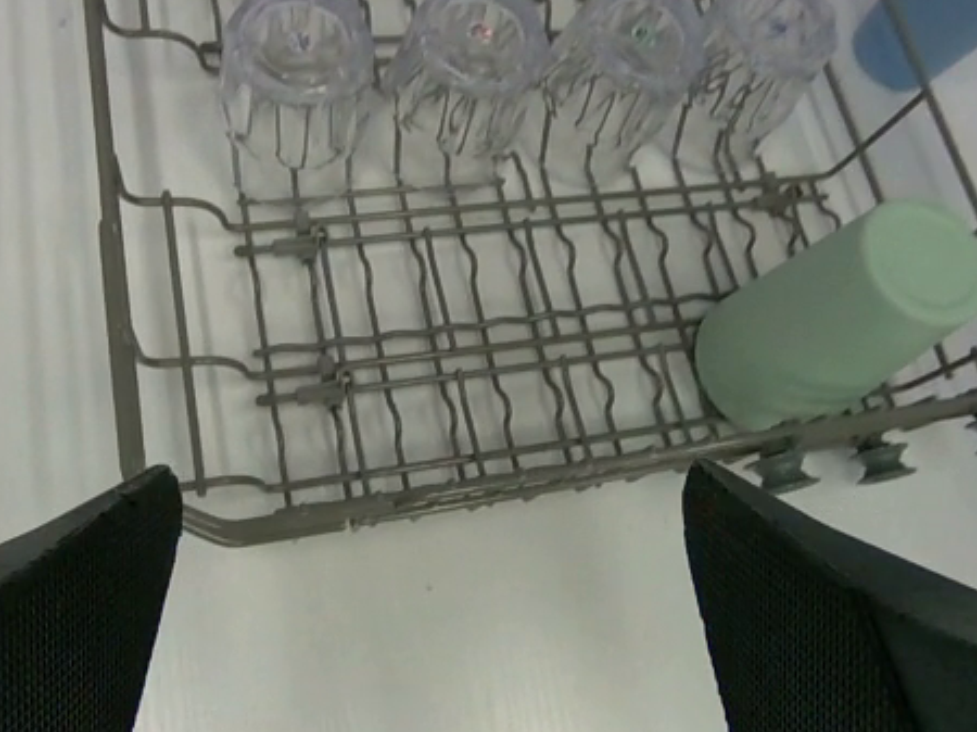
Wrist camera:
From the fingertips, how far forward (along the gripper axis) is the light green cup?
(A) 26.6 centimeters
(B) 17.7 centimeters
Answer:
(B) 17.7 centimeters
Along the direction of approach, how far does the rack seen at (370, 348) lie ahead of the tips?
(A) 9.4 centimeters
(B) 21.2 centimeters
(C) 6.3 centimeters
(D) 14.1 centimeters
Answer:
(B) 21.2 centimeters
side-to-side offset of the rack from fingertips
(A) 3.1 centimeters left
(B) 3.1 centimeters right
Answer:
(A) 3.1 centimeters left
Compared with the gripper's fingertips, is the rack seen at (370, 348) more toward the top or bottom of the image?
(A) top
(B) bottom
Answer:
(A) top
